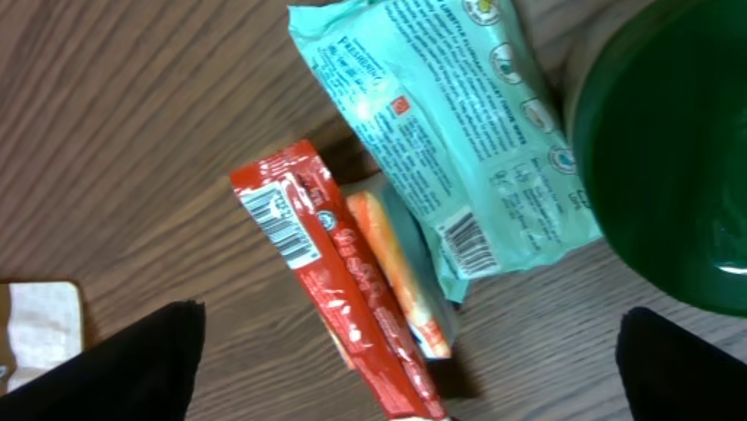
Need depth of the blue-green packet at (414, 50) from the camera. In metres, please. 0.149 metres, roughly.
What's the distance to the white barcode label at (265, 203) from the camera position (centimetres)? It's roughly 16.8 centimetres from the lens.
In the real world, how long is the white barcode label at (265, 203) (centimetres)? My estimate is 3.2 centimetres.
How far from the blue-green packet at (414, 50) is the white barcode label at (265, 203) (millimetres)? Close to 75 millimetres.
